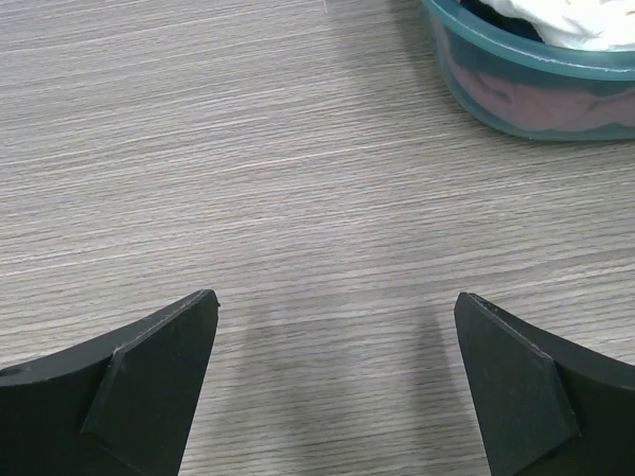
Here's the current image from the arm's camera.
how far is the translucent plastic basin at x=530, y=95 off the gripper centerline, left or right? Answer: From here, 8.0cm right.
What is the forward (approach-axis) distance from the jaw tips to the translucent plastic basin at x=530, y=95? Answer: 7.6cm more.
